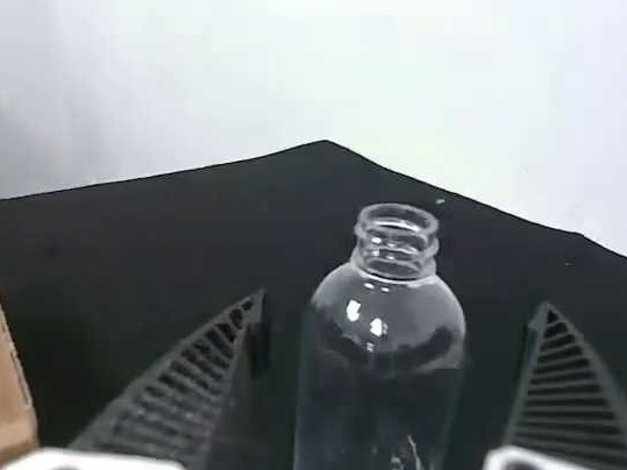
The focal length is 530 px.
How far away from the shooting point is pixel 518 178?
1.564 feet

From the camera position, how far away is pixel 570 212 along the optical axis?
45.9 cm

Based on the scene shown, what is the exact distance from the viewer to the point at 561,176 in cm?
45.2

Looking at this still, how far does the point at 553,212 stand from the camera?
46.9 centimetres

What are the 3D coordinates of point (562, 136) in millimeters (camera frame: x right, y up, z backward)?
(206, 82, -438)

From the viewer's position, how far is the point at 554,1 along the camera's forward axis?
0.395 meters

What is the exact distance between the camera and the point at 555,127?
1.437 ft

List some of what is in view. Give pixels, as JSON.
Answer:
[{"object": "uncapped clear bottle", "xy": [379, 337]}]

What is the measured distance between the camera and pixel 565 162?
1.459ft

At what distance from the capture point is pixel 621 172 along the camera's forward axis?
42.0cm

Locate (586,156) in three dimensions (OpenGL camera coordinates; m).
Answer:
(0.223, 0.064, -0.432)
